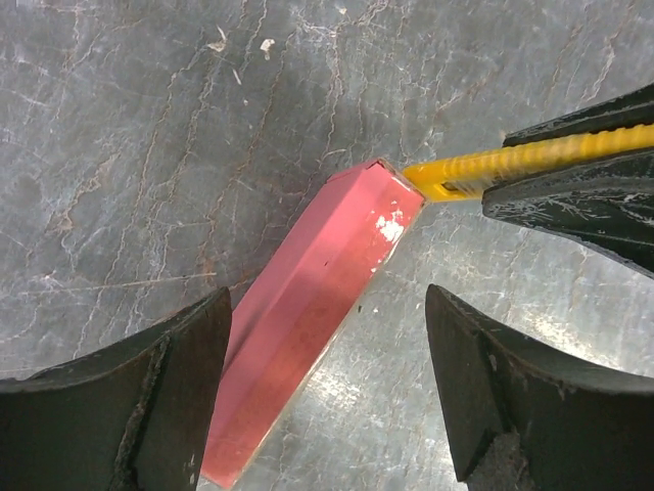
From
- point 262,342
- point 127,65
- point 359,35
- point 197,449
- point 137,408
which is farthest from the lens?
point 359,35

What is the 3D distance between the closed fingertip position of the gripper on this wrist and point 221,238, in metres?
0.087

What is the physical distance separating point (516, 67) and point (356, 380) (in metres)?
0.210

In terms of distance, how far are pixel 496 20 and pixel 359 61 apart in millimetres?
89

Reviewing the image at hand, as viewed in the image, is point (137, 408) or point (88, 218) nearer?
point (137, 408)

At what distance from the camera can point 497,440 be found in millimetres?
86

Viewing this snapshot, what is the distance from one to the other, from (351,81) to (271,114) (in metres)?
0.048

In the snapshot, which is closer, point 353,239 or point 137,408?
point 137,408

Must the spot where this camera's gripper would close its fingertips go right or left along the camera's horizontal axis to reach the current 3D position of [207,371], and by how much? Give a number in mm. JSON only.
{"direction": "left", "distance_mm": 35}

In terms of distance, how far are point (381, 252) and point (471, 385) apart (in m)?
0.057

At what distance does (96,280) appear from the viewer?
0.199 m

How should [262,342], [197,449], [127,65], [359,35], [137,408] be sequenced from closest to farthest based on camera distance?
[137,408], [197,449], [262,342], [127,65], [359,35]

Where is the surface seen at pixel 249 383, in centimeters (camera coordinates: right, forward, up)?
(-2.9, 13.7, -4.7)

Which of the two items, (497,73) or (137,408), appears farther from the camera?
(497,73)

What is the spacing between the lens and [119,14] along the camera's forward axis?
19.2 cm

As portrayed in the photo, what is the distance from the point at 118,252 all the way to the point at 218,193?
5.8cm

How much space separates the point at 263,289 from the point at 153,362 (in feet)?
0.277

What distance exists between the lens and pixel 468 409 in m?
0.103

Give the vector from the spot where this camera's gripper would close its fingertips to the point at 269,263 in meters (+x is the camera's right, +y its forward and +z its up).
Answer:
(-0.030, 0.054, 0.011)

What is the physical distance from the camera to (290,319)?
0.139m

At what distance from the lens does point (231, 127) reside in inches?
8.16

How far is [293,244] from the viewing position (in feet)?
0.563

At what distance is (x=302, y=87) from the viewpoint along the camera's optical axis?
0.700 feet

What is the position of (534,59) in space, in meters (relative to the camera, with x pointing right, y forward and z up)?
(0.123, 0.242, 0.114)

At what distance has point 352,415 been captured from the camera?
0.770 feet

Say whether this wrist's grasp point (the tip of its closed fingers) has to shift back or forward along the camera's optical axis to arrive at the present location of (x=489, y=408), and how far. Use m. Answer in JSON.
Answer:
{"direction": "back", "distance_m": 0.060}

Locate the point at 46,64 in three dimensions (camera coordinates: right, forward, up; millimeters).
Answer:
(-135, 187, 86)
